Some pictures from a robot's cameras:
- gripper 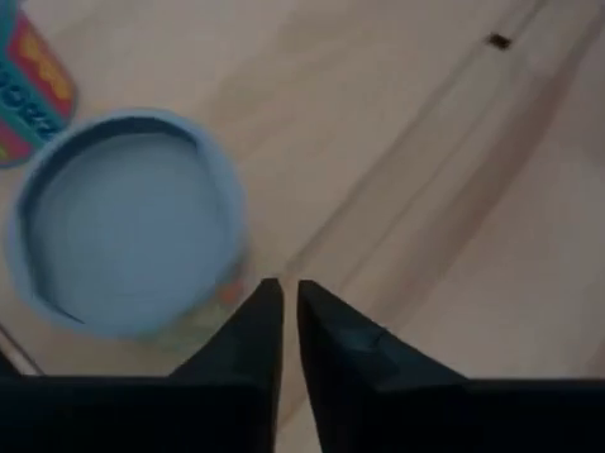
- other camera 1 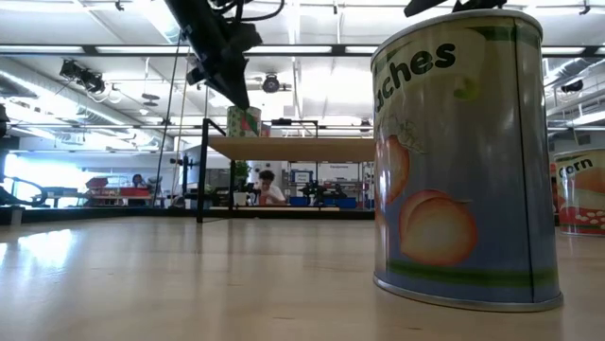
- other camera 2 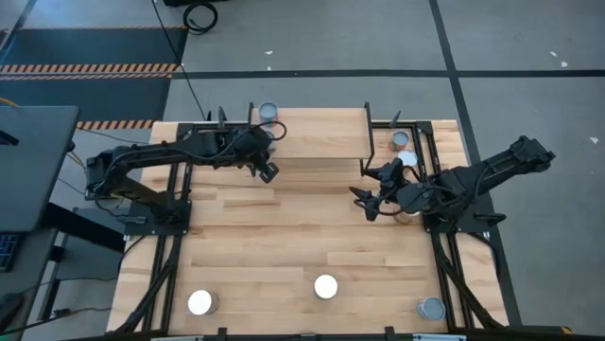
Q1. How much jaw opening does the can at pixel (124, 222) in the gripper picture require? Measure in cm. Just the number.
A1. 6.7

